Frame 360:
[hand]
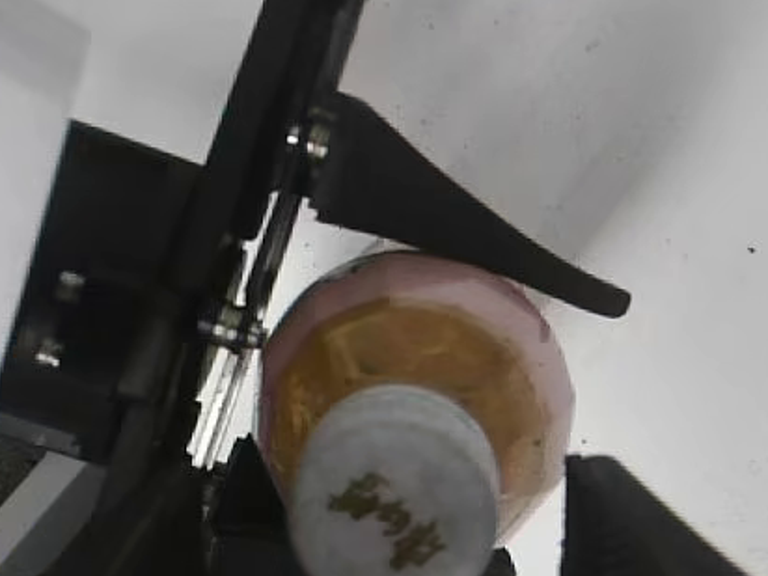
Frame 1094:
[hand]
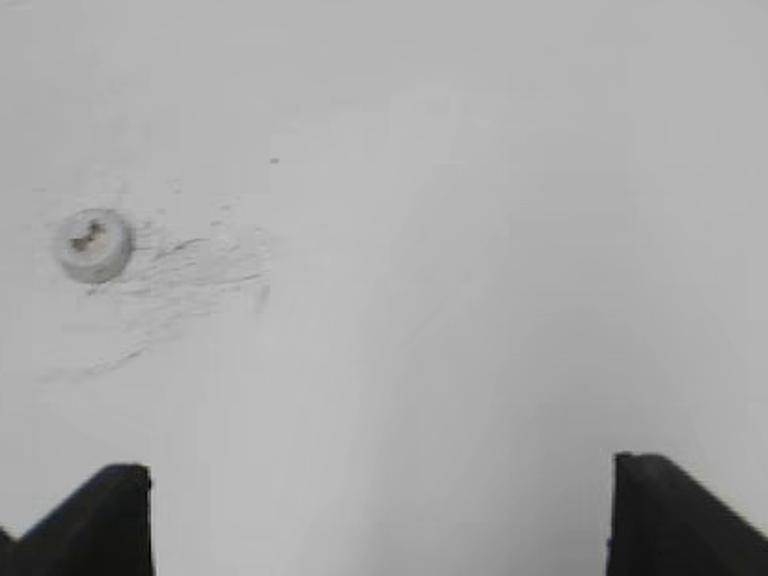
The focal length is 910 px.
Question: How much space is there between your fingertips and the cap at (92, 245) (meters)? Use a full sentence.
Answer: Right now, the cap at (92, 245) is 0.281 meters from the gripper tips.

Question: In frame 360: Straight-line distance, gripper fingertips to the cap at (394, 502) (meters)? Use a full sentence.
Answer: From the end effector fingertips to the cap at (394, 502) it is 0.005 meters.

